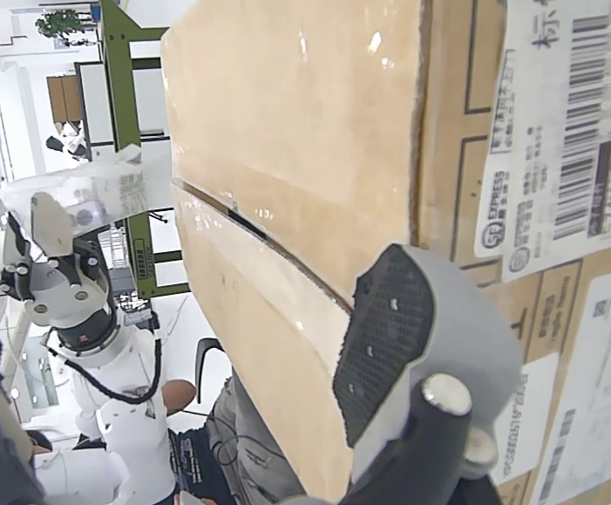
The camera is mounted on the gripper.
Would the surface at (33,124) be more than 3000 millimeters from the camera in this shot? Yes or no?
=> yes
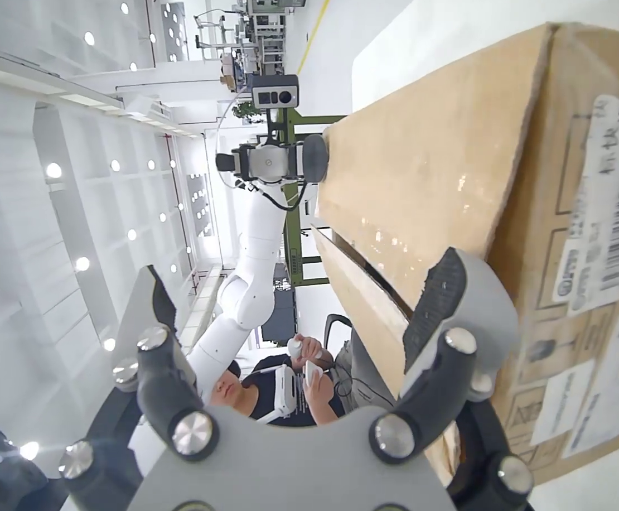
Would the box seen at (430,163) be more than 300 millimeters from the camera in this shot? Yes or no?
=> no
